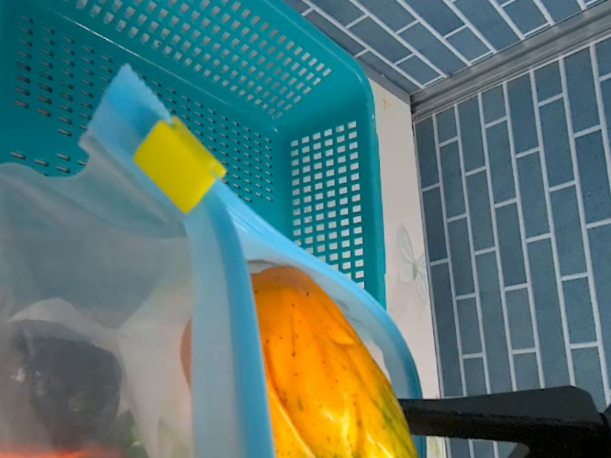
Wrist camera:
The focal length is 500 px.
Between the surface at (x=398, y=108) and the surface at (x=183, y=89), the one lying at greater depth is the surface at (x=398, y=108).
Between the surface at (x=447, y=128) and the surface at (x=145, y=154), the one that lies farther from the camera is the surface at (x=447, y=128).
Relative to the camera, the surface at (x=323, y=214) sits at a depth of 50.1 cm.
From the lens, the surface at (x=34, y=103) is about 36.1 cm away.
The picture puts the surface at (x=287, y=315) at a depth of 13.7 cm.
